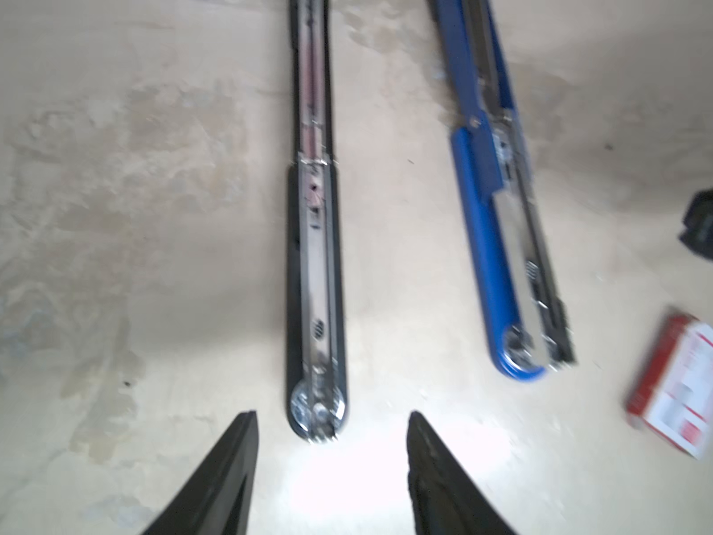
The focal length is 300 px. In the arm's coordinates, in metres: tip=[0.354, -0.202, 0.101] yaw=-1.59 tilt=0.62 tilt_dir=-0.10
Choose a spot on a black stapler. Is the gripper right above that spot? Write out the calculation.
Black stapler: pixel (315, 278)
Spot straight below the gripper: (317, 379)
Gap right in the picture ≈ -0.002 m
Gap up in the picture ≈ 0.051 m
Picture right, in the arm's axes = (cos(yaw), sin(yaw)) = (cos(-1.59), sin(-1.59)) = (-0.019, -1.000)
Picture up, in the arm's axes = (-sin(yaw), cos(yaw)) = (1.000, -0.019)
Move = gap right × picture right + gap up × picture up = -0.002 × (-0.019, -1.000) + 0.051 × (1.000, -0.019) = (0.051, 0.001) m
Goal = tip + move = (0.354, -0.202) + (0.051, 0.001) = (0.405, -0.201) m
Length of the move = √(0.051² + 0.001²) = 0.051 m
Lined up (within 0.02 m)? 0.051 ≥ 0.02, so no
